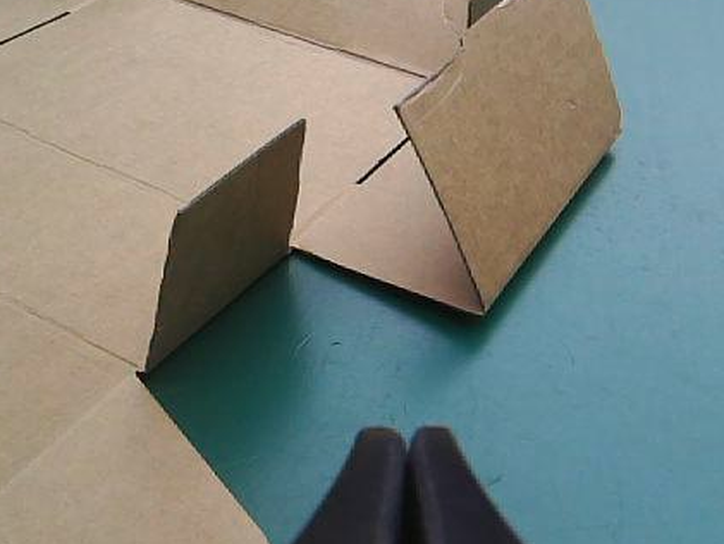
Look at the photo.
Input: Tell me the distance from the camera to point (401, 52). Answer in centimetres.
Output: 54.6 cm.
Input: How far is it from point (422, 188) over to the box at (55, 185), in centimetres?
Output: 18.6 cm.
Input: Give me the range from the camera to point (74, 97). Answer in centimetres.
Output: 50.1 cm.
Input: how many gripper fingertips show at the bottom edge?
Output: Two dark fingertips are visible at the bottom edge.
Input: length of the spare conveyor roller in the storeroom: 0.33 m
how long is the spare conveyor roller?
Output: The spare conveyor roller is 0.33 m long.
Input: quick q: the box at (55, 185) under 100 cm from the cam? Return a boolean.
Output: True
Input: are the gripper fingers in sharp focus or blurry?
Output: The gripper fingers look blurry, while the scene behind them is sharper.
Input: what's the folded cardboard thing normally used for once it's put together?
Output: packing or holding items
